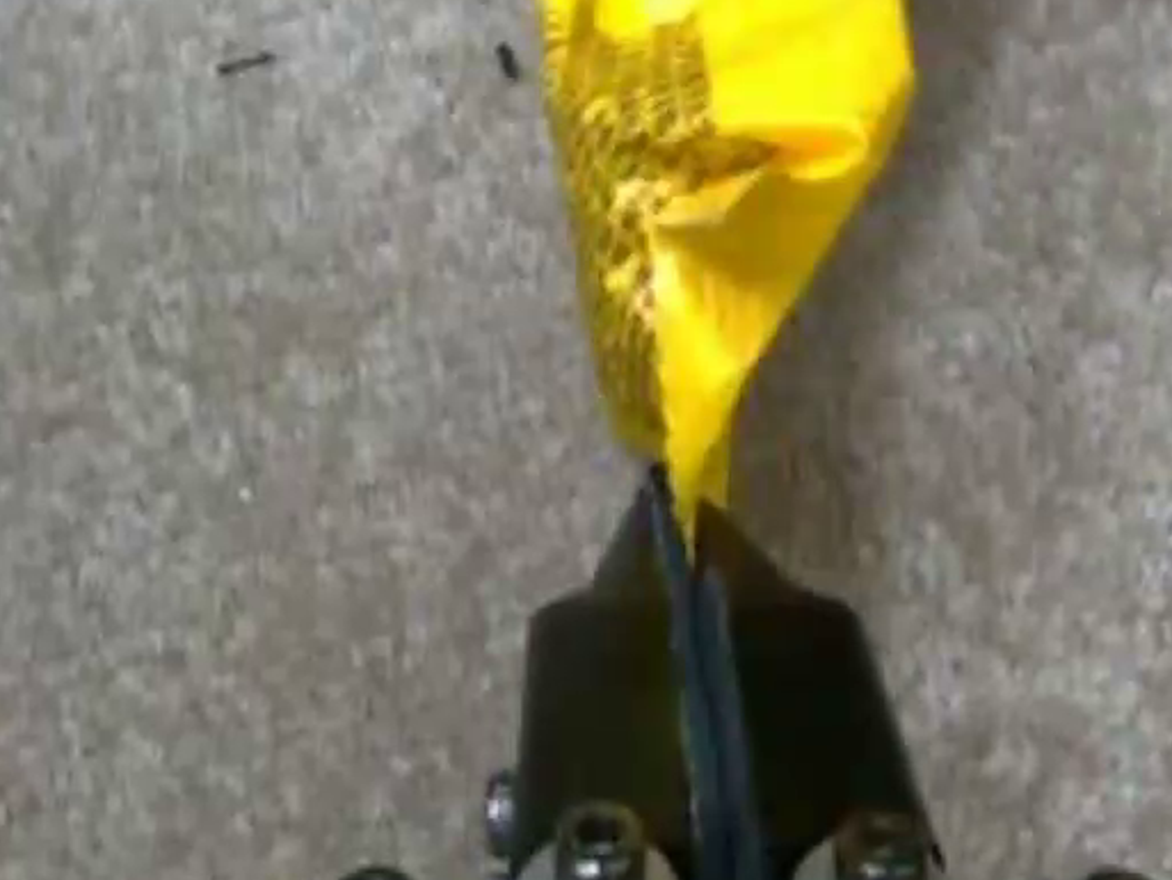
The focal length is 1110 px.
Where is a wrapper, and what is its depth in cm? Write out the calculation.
Position in the image: (707, 74)
Edge pixels: (556, 148), (892, 148)
Size in pixels = 892 - 556 = 336 px
Physical size ≈ 3.9 cm
Depth = focal length * physical size / size in pixels = 1110 * 3.9 / 336 = 12.9 cm
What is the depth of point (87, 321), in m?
0.15
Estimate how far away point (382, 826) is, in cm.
13.1
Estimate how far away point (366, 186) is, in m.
0.15
